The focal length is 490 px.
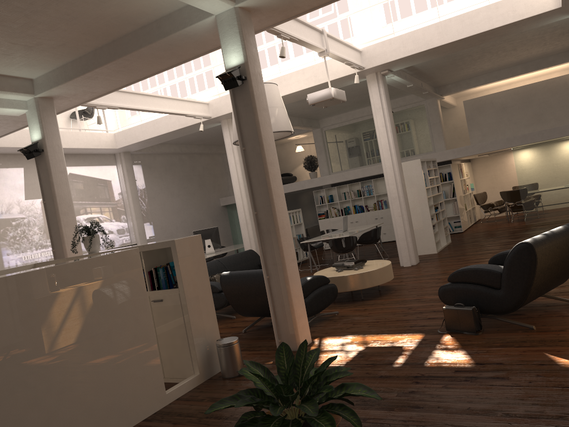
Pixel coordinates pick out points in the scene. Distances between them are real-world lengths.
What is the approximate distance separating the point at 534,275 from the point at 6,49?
8.35m

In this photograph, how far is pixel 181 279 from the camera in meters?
6.44

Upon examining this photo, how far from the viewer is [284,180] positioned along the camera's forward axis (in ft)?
79.5

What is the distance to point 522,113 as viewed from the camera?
17.2 meters

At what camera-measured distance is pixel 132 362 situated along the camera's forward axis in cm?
556

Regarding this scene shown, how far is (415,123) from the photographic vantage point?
18627mm

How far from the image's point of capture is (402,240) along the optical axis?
12597 millimetres

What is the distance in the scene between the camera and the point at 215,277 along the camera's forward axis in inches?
434

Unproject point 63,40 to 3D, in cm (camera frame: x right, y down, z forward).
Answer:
(-353, -276, 788)

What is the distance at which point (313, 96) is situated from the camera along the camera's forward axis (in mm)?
9873

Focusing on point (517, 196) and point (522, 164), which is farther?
point (517, 196)

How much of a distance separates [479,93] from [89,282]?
19672 mm

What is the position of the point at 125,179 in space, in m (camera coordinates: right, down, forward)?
(-5.58, -1.18, 17.32)

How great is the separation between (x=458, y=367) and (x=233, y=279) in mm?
4160

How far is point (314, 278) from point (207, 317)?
2288mm

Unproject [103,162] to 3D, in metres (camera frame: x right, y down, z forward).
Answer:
(-6.23, -1.77, 16.93)

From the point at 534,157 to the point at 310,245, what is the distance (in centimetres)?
800

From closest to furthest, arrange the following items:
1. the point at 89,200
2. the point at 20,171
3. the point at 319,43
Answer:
the point at 319,43 < the point at 20,171 < the point at 89,200

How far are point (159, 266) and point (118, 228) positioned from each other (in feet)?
36.3

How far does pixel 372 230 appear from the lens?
1406 cm

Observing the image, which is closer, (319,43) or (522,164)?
(319,43)

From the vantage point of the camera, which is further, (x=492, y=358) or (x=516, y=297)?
(x=516, y=297)

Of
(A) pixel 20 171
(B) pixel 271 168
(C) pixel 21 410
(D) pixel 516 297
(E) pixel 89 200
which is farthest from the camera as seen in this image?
(E) pixel 89 200
